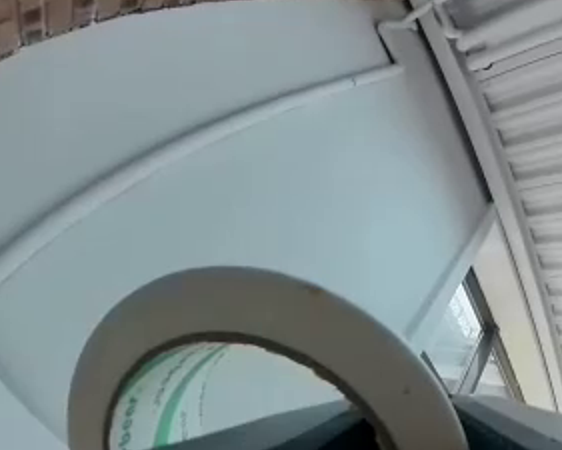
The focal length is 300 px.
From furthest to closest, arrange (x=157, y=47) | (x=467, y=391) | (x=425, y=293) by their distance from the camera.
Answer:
1. (x=467, y=391)
2. (x=425, y=293)
3. (x=157, y=47)

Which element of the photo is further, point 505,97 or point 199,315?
point 505,97

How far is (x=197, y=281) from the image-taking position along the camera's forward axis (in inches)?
3.32

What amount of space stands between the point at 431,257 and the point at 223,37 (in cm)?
110.6

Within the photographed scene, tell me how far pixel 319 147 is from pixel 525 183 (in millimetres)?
1473

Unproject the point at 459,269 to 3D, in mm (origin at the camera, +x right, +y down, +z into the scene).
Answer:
(807, 204, 1221)

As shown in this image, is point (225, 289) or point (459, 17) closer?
point (225, 289)

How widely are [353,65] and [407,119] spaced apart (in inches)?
13.40

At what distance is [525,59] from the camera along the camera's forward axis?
1.162 metres

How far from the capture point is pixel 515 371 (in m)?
1.926

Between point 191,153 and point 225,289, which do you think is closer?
point 225,289

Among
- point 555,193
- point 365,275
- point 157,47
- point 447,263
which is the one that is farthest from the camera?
point 555,193

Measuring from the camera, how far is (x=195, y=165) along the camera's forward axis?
0.780 meters

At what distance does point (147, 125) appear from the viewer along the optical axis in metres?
0.738

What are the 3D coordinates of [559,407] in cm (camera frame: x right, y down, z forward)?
(253.6, 184.7, 177.5)

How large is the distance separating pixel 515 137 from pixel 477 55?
0.601m

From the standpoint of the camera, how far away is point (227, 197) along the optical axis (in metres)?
0.807

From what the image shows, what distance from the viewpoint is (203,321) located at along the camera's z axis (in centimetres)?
8.2

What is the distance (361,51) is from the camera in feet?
3.758

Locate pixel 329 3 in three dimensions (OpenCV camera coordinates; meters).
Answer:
(0.122, -0.888, 1.090)

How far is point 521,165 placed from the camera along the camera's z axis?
4.752ft

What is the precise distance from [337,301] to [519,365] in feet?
9.478

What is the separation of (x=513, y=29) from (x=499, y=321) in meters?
2.011
